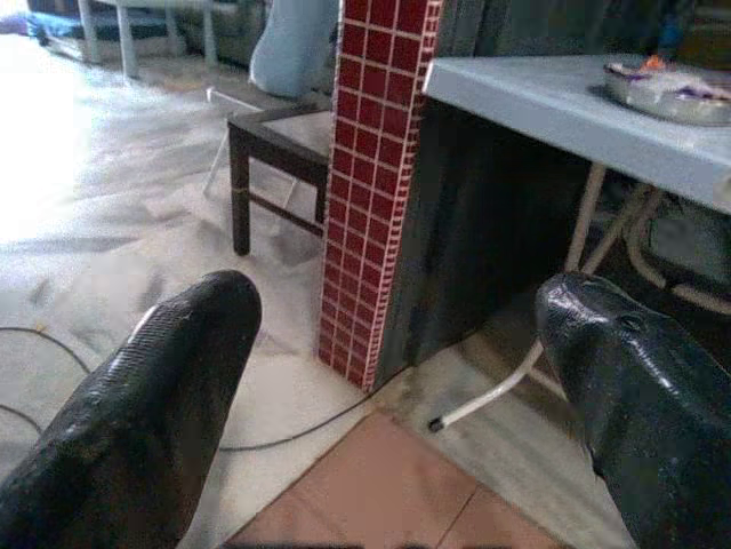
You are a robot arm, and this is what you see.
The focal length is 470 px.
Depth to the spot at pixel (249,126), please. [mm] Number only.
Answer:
1179
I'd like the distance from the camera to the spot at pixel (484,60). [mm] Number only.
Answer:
664
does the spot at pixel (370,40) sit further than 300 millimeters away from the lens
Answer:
Yes
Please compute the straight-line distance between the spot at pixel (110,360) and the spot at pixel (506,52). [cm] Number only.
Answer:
80.9
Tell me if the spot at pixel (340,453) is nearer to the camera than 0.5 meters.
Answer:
No
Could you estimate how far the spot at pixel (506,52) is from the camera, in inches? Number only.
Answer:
29.1
